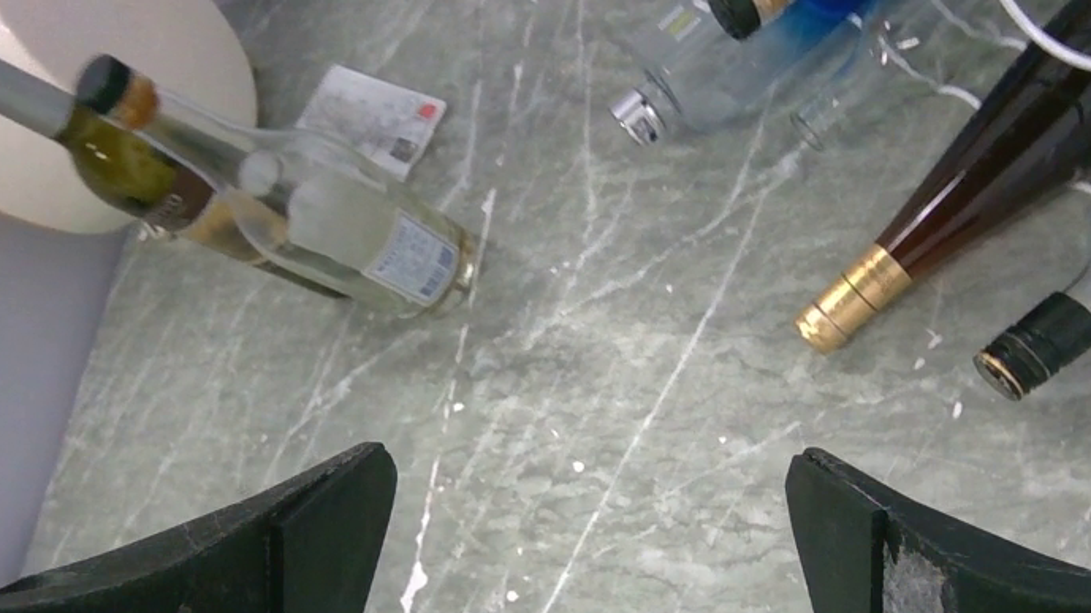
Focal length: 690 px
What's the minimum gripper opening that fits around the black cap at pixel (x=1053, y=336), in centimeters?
I'd estimate 2.7 centimeters.
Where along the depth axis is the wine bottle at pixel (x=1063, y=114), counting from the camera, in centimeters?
The camera is 32.4 centimeters from the wine bottle at pixel (x=1063, y=114).
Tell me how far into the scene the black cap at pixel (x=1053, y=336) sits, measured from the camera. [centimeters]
About 30.1 centimeters.
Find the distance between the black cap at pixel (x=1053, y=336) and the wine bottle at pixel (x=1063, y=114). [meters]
Looks like 0.111 meters.
